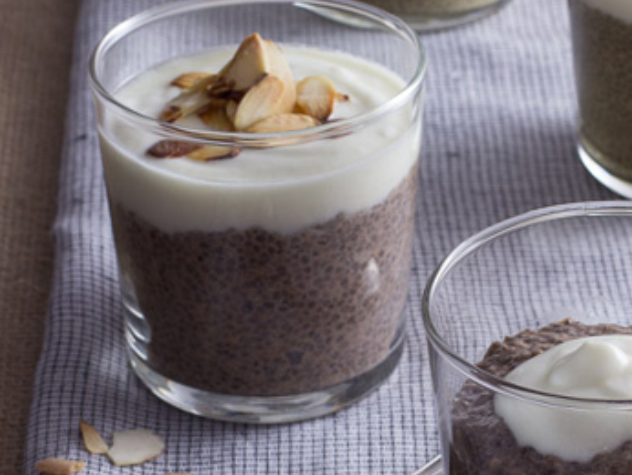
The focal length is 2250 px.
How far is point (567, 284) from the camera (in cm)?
52.9
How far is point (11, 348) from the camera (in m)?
0.609
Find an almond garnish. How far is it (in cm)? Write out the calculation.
Position in the image: (245, 101)
Opposite edges: (147, 150), (327, 79)
Apparent size = sqrt((327 - 147)**2 + (150 - 79)**2) = 193 px
Physical size ~ 4.8 cm
Distance from the camera = focal length * physical size / apparent size = 2250 * 4.8 / 193 = 56.0 cm
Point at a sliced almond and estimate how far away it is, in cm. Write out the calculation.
Position in the image: (284, 123)
Opposite edges: (249, 128), (316, 119)
Apparent size = sqrt((316 - 249)**2 + (128 - 119)**2) = 68 px
Physical size ~ 1.7 cm
Distance from the camera = focal length * physical size / apparent size = 2250 * 1.7 / 68 = 56.2 cm
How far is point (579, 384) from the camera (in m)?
0.466
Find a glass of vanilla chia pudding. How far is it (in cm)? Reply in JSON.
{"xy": [616, 444], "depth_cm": 45.4}
